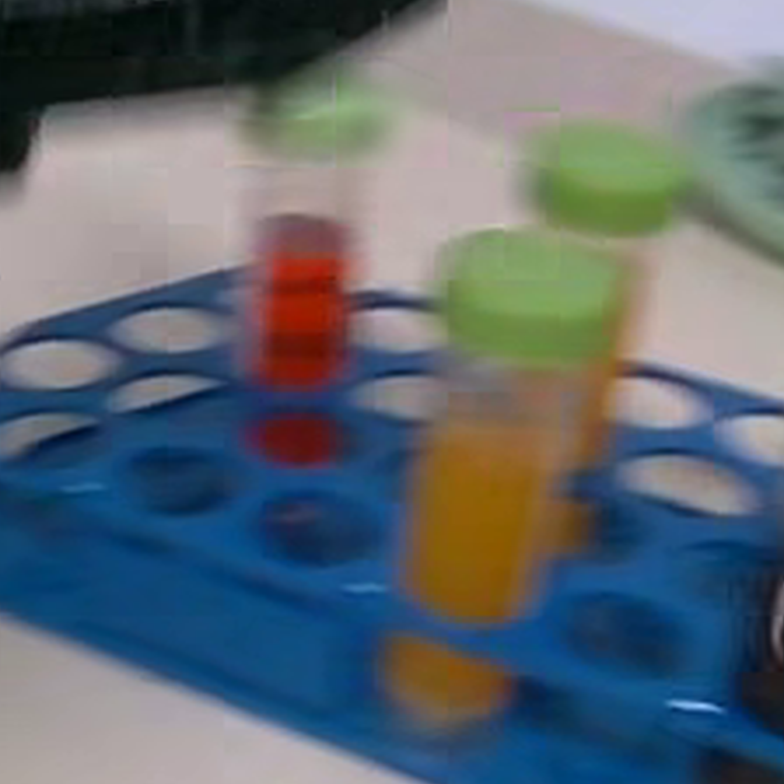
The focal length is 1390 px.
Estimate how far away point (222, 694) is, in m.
0.319
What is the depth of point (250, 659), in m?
0.309
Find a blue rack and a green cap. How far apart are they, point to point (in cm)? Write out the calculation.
Blue rack: at (127, 523), depth ≈ 30.1 cm
Green cap: at (530, 299), depth ≈ 23.7 cm
Gap across the image ≈ 8.1 cm
Depth gap = 30.1 − 23.7 = 6.4 cm
Distance = √(gap across the image² + depth gap²) = √(8.1² + 6.4²) = 10.3 cm
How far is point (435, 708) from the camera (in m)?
0.297
